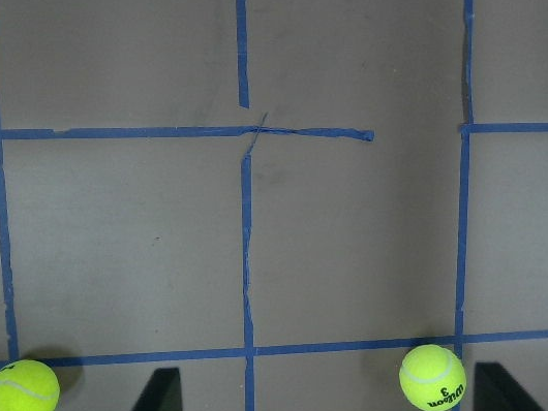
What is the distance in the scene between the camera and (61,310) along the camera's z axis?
20.09 inches

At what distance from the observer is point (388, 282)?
20.99 inches

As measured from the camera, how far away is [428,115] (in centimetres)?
51.0

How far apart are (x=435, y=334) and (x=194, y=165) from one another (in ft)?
1.085

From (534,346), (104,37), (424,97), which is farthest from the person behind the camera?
(534,346)

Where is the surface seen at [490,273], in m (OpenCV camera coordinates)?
(0.247, 0.077, 0.541)

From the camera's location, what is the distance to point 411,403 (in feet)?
1.824

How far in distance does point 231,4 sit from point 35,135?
0.235 metres

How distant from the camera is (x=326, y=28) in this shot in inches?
19.27

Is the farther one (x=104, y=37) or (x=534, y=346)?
(x=534, y=346)

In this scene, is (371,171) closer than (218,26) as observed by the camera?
No

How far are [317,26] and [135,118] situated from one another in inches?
8.16

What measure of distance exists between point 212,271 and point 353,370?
197 mm

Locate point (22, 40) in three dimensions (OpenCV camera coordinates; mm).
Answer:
(-244, -160, 470)

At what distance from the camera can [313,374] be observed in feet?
1.778

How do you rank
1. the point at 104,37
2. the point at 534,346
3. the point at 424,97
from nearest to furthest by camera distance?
the point at 104,37
the point at 424,97
the point at 534,346

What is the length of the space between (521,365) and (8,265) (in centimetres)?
58.3

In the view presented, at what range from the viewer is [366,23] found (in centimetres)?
49.2

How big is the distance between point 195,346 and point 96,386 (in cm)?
11.5

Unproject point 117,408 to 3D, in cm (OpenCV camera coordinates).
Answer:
(-17.1, 22.2, 53.1)

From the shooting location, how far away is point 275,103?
1.629 feet

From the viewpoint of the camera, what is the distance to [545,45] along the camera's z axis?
508 millimetres

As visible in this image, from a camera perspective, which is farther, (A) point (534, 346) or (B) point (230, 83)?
(A) point (534, 346)
